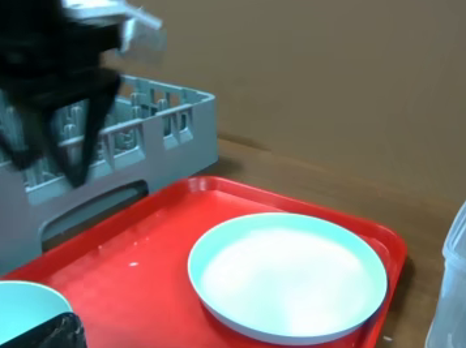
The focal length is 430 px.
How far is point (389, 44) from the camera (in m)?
0.568
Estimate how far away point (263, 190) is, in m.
0.540
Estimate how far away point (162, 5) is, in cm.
71.8
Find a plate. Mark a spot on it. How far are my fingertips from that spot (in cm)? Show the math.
Where the fingertips would meet: at (287, 335), depth ≈ 9.5 cm
Plate: at (287, 274), depth ≈ 41.2 cm
Forward = object depth − fingertip depth = 41.2 − 9.5 = 31.7 cm
Right of the fingertips ≈ 0.0 cm
Down from the fingertips ≈ 5.7 cm
Distance = √(forward² + right² + down²) = √(31.7² + 0.0² + 5.7²) = 32.2 cm
